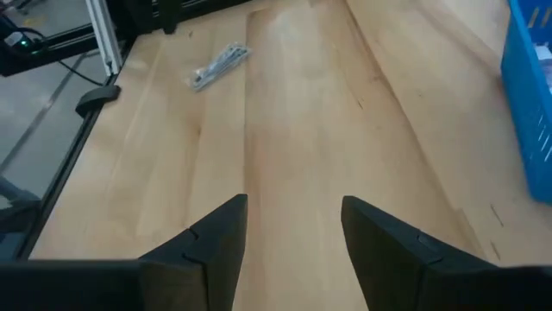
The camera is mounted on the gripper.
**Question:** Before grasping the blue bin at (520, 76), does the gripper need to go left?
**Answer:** nope

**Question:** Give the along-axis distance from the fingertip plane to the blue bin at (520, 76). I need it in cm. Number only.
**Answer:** 9.0

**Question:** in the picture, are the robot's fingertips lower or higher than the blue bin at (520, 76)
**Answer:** lower

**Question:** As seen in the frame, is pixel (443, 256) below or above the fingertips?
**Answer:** below

